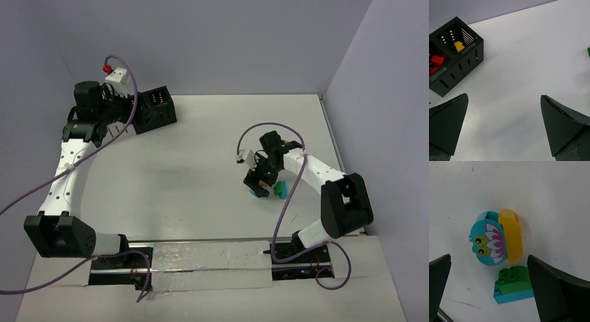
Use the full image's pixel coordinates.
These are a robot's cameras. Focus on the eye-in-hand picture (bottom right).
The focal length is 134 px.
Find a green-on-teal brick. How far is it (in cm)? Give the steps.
Pixel: (514, 284)
Edges: (507, 268), (514, 300)
Span in pixels = √((514 - 507)² + (300 - 268)²) = 33 px
Real span ≈ 4.9 cm
Distance from the camera = focal length · real span / span in pixels = 134 · 4.9 / 33 = 19.9 cm
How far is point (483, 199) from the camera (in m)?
0.16
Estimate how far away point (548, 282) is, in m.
0.09
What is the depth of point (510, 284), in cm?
18.6
